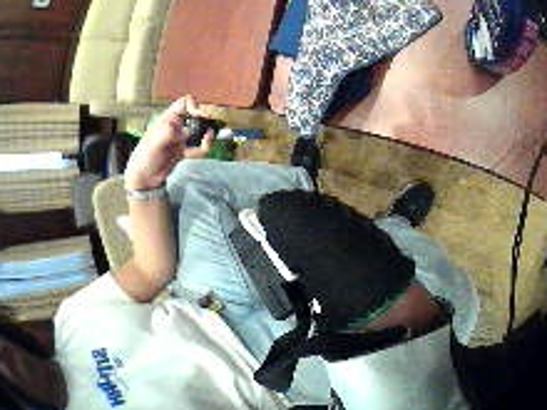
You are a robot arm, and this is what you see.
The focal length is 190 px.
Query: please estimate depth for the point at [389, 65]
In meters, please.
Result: 0.217 m
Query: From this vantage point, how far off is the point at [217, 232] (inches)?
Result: 16.1 in
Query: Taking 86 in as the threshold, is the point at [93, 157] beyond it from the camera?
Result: No
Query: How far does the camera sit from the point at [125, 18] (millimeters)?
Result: 775 mm
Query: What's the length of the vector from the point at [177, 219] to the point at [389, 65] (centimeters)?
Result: 51.1 cm
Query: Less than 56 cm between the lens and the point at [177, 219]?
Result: Yes
